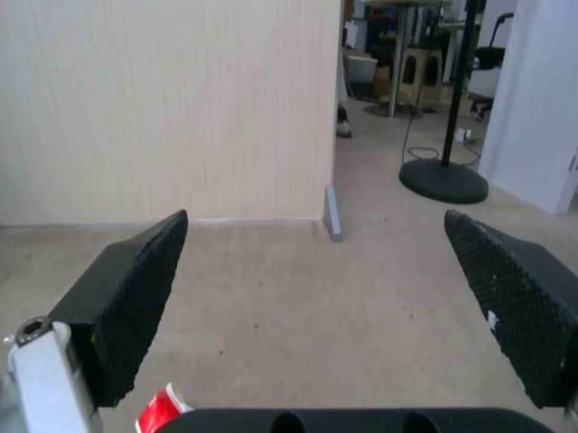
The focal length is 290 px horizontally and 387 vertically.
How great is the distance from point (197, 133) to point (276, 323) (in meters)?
0.55

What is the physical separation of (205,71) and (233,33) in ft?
0.40

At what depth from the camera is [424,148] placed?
1957 millimetres

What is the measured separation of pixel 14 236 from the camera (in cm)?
98.6

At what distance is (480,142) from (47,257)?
2491 mm

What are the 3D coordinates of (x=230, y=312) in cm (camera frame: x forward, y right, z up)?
(73.3, -14.8, -18.4)

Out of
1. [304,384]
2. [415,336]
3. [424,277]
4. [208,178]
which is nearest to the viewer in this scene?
[304,384]

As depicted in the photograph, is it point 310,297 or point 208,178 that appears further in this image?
point 208,178

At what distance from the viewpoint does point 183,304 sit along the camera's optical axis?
0.75m

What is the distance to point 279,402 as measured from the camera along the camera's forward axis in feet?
1.82

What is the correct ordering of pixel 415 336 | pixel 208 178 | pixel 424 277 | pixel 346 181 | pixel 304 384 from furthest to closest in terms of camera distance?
pixel 346 181 → pixel 208 178 → pixel 424 277 → pixel 415 336 → pixel 304 384

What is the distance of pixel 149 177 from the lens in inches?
39.98

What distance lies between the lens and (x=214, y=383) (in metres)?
0.58

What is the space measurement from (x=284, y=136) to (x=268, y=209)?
21.9 cm

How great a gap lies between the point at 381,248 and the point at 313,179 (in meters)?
0.30

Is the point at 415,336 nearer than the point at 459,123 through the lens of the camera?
Yes

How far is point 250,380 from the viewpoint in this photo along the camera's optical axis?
588 millimetres

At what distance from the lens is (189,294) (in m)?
0.78

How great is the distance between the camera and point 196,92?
924 millimetres

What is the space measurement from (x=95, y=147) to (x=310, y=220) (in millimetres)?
760

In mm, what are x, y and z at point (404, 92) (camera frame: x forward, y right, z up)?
(3077, 1205, 957)

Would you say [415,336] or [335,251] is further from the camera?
[335,251]

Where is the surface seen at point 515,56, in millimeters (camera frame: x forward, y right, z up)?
(1335, 1034, 543)
